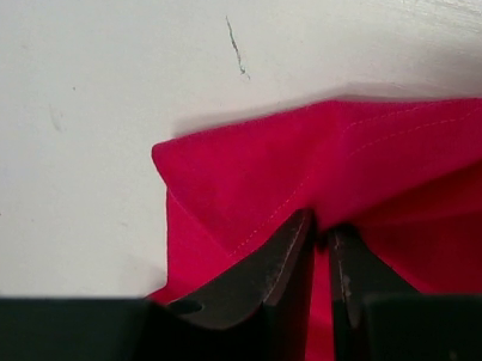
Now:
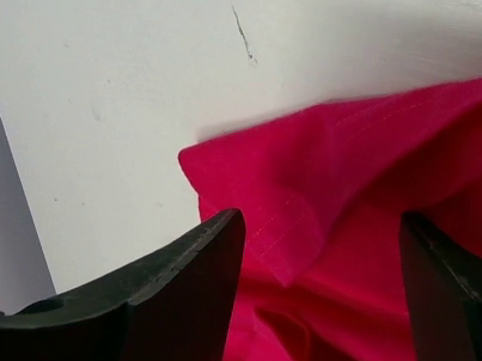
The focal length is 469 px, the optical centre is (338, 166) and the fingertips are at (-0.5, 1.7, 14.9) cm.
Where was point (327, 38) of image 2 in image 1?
[331, 57]
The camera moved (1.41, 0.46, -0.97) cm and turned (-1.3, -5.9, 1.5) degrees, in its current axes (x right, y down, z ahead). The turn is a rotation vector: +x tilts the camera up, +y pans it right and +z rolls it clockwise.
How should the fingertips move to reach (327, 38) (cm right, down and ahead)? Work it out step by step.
Same point in image 1: (331, 57)
Lens distortion: small
With the camera's turn undone = (331, 57) rotated by (1.3, 5.9, -1.5) degrees = (376, 45)
Disparity in x = 376 − 327 = 49 px
Pixels from centre = 376 − 338 = 38 px
Depth = (focal length × move right − pixels from centre × move ahead) ÷ disparity = (469 × 1.41 − 38 × (-0.97)) ÷ 49 = (661.29 − (-36.86)) ÷ 49 = 698.15 ÷ 49 = 14.2 cm
Right of the camera = (x − centre x) × depth ÷ focal length = (327 − 338) × 14.2 ÷ 469 = -0.3 cm
Down from the camera = (y − centre y) × depth ÷ focal length = (38 − 166) × 14.2 ÷ 469 = -3.9 cm
From the fingertips = (right, down, depth) − fingertips = (-0.3, -3.9, 14.2) − (-0.5, 1.7, 14.9) = (0.2, -5.6, -0.7) cm
Between the fingers? no
